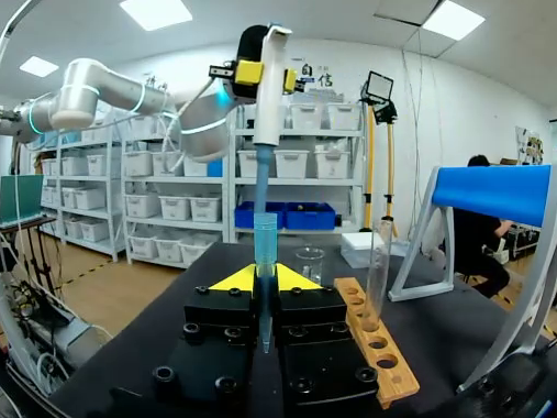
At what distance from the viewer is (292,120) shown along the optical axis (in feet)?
6.268

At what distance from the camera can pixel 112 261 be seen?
2.101m

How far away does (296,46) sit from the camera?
2219 millimetres

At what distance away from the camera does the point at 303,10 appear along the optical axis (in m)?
1.659

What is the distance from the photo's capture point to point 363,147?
5.947ft

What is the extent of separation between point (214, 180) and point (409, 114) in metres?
2.288

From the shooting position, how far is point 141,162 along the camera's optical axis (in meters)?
1.907

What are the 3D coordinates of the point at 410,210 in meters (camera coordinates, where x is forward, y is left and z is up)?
(2.387, -1.528, -0.056)

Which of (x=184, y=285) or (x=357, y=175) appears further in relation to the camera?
(x=357, y=175)

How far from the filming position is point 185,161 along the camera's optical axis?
1.997 m

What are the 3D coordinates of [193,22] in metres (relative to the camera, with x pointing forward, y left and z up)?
(1.773, 0.901, 1.979)

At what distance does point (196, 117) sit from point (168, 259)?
6.579 feet

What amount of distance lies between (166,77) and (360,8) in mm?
2423

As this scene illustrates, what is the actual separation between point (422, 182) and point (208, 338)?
9.416ft

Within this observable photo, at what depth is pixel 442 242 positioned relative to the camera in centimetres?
237.2

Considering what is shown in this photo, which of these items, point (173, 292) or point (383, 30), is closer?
point (173, 292)

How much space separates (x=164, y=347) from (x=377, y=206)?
8.063 ft

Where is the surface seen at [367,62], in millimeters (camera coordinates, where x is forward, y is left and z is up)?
(2201, -1089, 1695)

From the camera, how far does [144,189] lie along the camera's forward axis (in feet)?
8.098

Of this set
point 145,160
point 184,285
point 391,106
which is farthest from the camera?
point 145,160

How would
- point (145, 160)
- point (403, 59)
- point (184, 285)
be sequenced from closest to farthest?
1. point (184, 285)
2. point (145, 160)
3. point (403, 59)

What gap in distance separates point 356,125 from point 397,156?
834 millimetres
